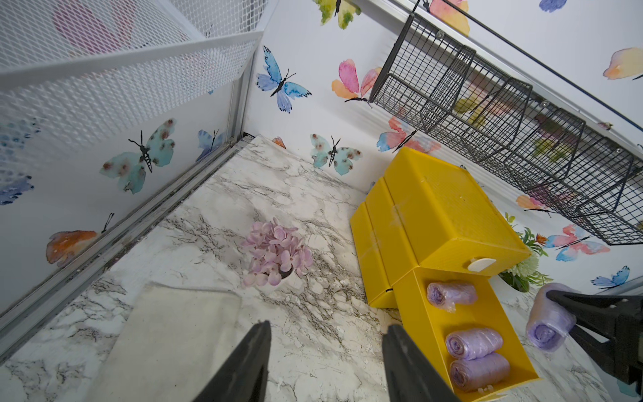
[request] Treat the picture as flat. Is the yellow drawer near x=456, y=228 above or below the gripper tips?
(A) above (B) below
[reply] A
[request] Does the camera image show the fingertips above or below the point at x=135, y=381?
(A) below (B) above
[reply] B
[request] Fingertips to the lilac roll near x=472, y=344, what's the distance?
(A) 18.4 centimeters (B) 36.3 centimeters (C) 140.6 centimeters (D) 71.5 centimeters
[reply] B
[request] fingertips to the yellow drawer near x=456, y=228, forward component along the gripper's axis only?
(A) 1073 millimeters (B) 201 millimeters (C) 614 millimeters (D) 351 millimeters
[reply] B
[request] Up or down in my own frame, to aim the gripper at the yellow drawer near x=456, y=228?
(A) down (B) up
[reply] A
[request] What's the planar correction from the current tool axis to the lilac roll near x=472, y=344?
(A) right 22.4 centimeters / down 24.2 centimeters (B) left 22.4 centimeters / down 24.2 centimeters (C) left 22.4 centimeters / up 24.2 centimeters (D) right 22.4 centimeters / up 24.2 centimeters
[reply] A
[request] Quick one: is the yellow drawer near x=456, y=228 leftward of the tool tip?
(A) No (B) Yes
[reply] A
